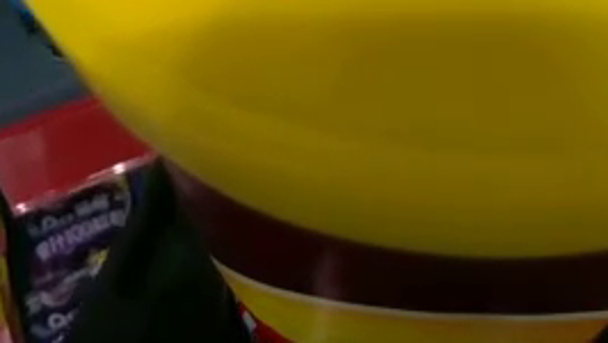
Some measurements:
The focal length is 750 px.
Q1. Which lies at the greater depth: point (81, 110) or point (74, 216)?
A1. point (74, 216)

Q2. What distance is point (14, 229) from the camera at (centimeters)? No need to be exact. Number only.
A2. 74

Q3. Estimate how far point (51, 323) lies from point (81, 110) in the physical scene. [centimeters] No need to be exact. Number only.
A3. 44

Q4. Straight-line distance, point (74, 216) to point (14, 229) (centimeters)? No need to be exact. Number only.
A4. 6

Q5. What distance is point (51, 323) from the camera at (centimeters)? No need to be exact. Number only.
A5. 69

